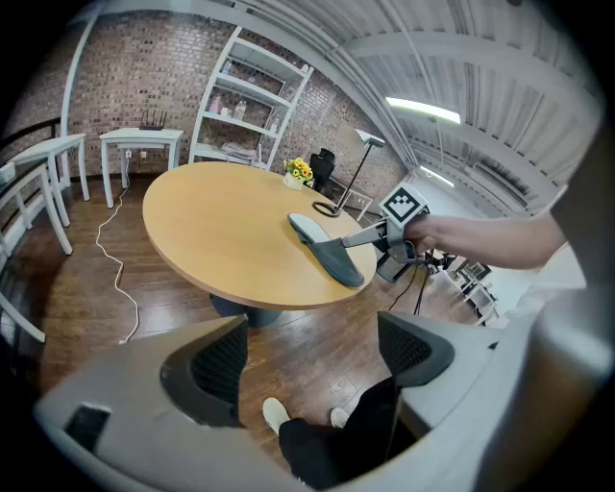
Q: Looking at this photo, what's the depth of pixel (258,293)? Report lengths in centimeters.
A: approx. 26.7 cm
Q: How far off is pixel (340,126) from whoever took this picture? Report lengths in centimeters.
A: approx. 267.8 cm
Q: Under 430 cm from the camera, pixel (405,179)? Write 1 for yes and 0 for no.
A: 0
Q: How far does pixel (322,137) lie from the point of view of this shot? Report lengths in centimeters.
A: approx. 268.6 cm
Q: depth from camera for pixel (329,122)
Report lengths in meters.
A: approx. 2.492 m
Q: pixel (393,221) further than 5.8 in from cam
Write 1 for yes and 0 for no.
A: 1
